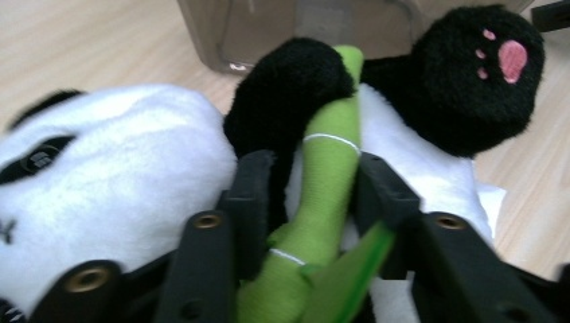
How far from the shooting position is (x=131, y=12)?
0.250 meters

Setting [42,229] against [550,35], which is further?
[550,35]

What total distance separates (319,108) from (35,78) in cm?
23.3

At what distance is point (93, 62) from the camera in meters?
0.225

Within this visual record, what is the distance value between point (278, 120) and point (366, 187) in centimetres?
3.6

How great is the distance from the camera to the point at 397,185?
79 mm

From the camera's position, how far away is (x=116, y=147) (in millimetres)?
103

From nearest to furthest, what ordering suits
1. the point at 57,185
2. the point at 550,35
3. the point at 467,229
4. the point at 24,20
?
the point at 467,229
the point at 57,185
the point at 24,20
the point at 550,35

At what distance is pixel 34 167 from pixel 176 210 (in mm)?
58

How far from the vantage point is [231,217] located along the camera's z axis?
0.244 feet

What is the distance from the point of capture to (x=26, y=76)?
0.216 m

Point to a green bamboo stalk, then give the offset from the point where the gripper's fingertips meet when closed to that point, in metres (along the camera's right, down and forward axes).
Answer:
(332, 167), offset (0.005, -0.006, -0.023)

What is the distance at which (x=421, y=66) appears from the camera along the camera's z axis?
0.397 feet

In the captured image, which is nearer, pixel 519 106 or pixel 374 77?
pixel 519 106

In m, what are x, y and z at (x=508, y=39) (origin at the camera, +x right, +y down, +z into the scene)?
(0.083, -0.046, 0.108)

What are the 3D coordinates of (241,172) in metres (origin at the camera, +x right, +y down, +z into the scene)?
(-0.013, 0.003, 0.090)

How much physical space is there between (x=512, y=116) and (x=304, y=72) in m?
0.080

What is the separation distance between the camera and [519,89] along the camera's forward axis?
4.26 inches
